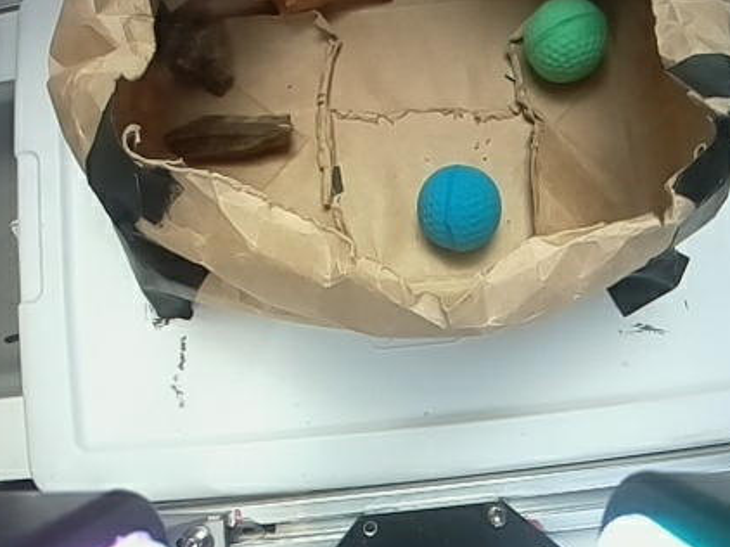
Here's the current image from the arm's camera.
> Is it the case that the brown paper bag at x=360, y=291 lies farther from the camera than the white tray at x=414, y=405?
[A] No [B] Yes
[A] No
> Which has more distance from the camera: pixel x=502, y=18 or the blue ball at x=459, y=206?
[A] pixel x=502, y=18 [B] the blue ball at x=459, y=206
[A] pixel x=502, y=18
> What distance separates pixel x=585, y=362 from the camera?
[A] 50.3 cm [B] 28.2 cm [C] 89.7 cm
[B] 28.2 cm
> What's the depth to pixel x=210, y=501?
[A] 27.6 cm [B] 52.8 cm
[A] 27.6 cm
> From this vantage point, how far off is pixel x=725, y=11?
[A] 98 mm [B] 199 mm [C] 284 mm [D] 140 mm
[B] 199 mm
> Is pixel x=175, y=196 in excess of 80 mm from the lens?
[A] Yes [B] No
[A] Yes
